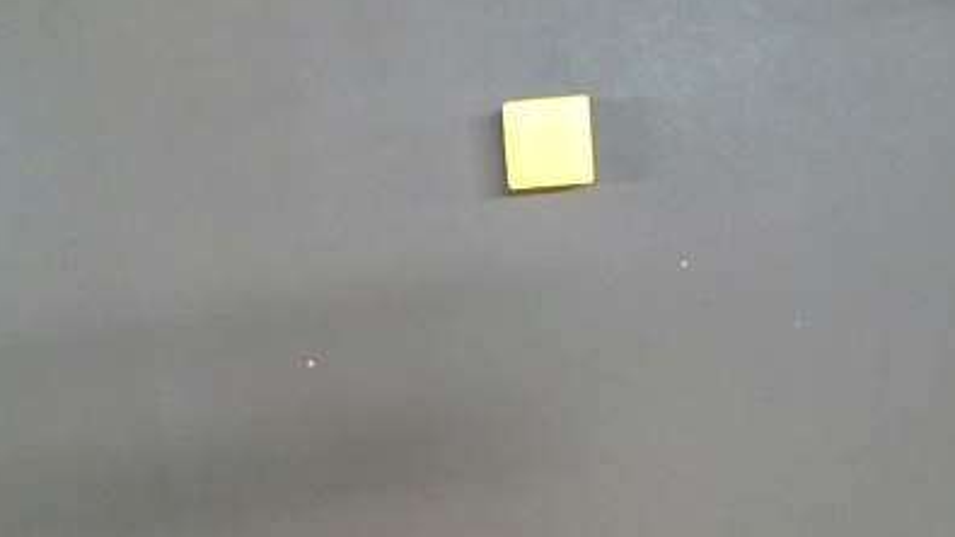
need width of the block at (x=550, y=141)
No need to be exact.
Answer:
2 inches
